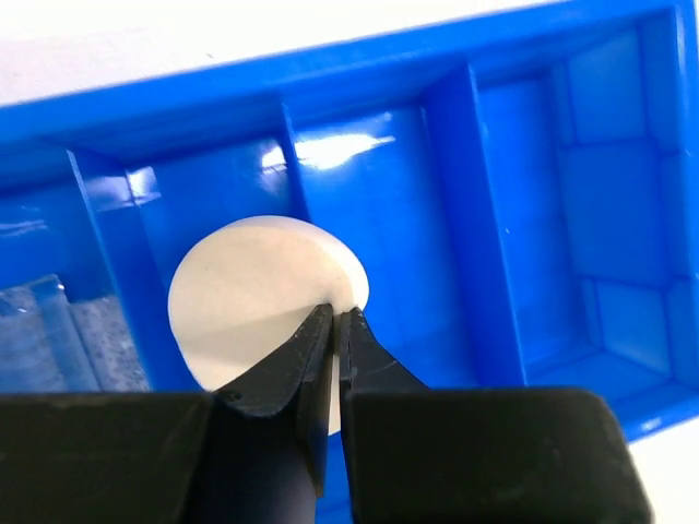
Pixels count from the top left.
(1) What is the distance between the camera and point x=130, y=59? Report lengths in inches.
Solution: roughly 8.2 inches
(2) Going by depth from the camera, is point x=512, y=80 the nearer one relative to point x=626, y=116? Yes or no?
Solution: no
(3) When you look at this photo, can you tell me which of the two, point x=618, y=222 or point x=571, y=42, is positioned farther away from the camera that took it?
Solution: point x=618, y=222
(4) Which is further into the scene, point x=49, y=364 or point x=308, y=274?
Solution: point x=49, y=364
(5) Estimate how far point x=626, y=116 lies from point x=618, y=222 in the physical scene. Report lengths in inches.
Solution: roughly 2.2 inches
(6) If you stretched a string from point x=571, y=42 straight to point x=308, y=274, how long would it be? Report lengths in inches.
Solution: roughly 6.4 inches
